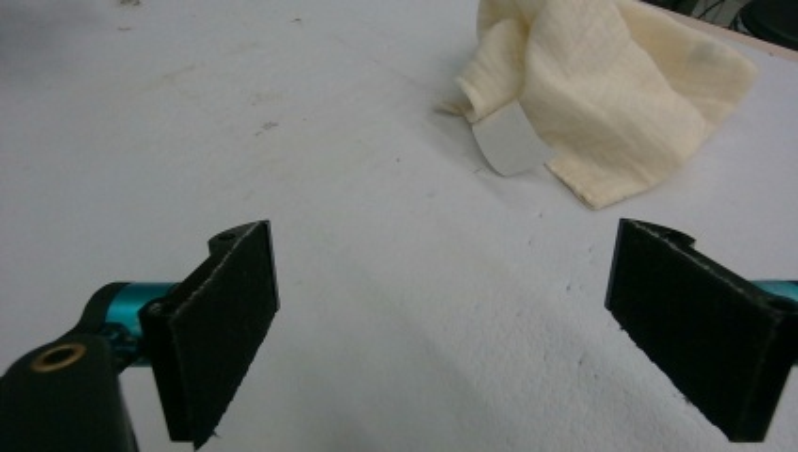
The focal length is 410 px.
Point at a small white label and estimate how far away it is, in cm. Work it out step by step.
Position in the image: (516, 151)
Edge pixels: (491, 116), (528, 168)
Size in the image = sqrt((528 - 491)^2 + (168 - 116)^2) = 64 px
Real size ≈ 3.5 cm
Depth = focal length * real size / size in the image = 410 * 3.5 / 64 = 22.4 cm
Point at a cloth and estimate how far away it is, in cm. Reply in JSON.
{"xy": [627, 85], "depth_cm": 21.9}
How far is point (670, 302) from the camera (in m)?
0.080
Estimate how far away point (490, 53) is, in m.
0.231
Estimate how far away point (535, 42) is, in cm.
20.9
